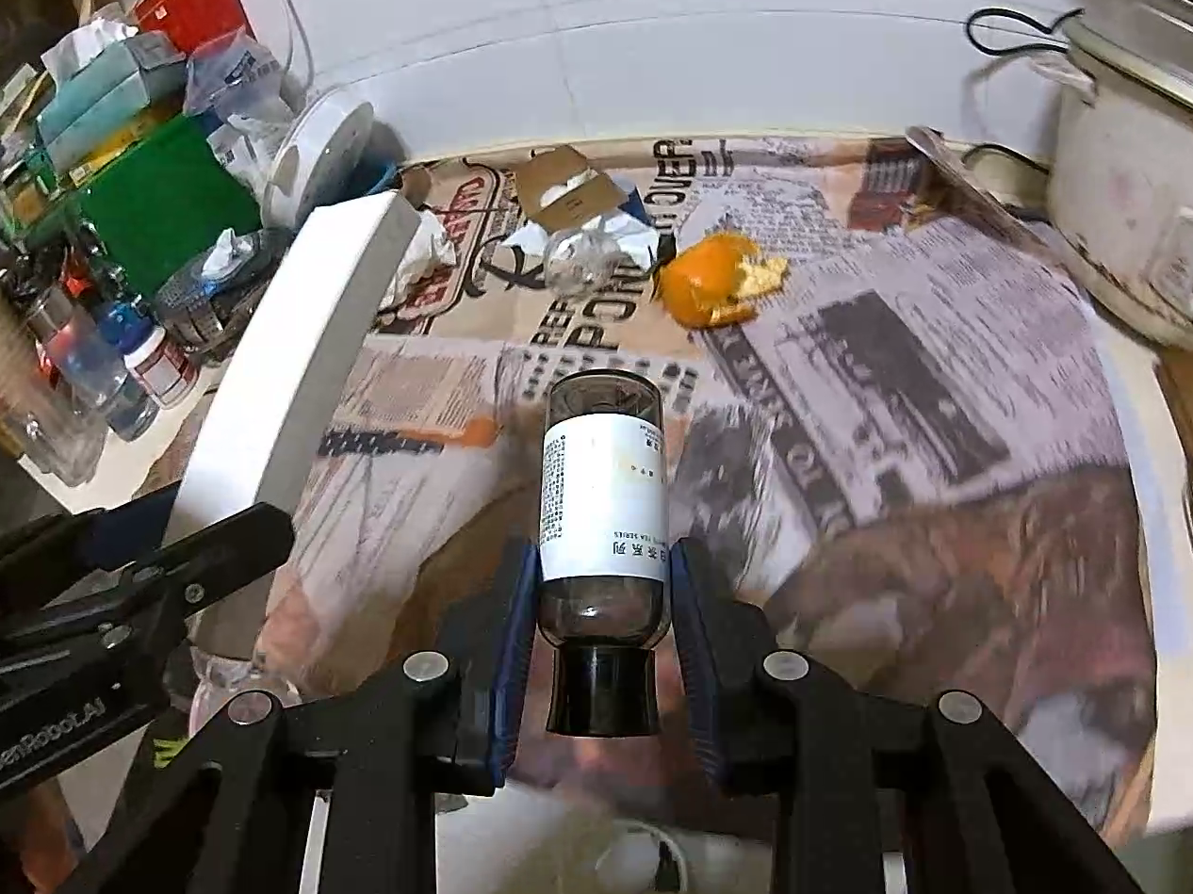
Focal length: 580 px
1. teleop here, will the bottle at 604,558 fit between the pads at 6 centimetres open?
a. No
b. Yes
b
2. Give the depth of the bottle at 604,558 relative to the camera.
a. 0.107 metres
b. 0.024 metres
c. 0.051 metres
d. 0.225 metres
a
